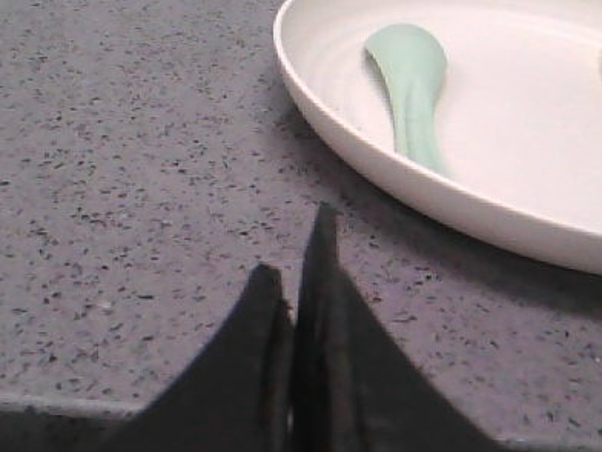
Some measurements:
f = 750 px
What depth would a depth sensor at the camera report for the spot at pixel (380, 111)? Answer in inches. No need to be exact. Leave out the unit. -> 12
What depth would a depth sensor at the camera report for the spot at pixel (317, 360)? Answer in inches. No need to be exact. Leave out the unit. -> 4
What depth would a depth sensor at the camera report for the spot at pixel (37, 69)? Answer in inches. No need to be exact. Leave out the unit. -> 11
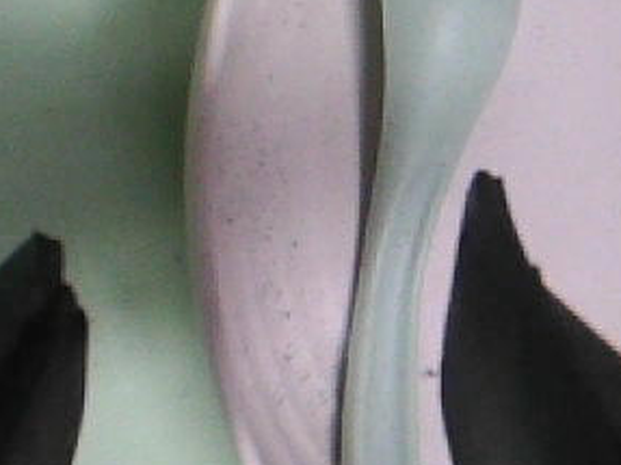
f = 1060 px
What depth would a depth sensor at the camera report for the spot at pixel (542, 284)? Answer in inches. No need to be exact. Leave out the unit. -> 4
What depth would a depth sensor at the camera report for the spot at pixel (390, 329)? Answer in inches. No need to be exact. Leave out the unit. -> 8
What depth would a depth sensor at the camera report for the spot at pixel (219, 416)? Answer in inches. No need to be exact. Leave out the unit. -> 8
